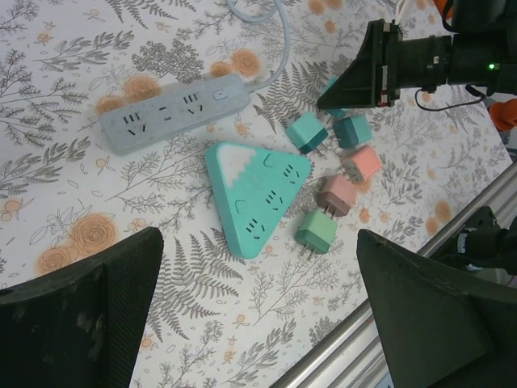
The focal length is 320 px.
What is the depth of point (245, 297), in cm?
38.0
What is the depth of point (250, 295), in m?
0.383
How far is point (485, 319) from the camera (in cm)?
6.3
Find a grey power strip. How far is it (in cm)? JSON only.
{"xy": [135, 125], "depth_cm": 33.5}
